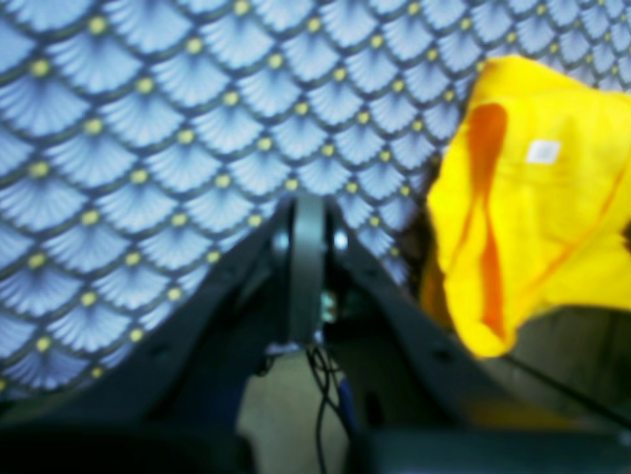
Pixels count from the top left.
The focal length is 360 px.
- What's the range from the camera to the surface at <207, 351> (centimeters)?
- Approx. 6.9 centimeters.
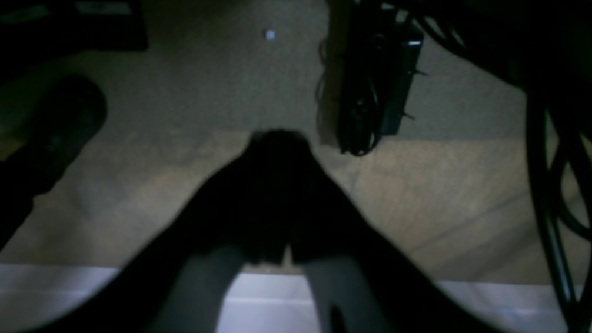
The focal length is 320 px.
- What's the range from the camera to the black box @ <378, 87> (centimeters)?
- Approx. 59.7 centimeters.
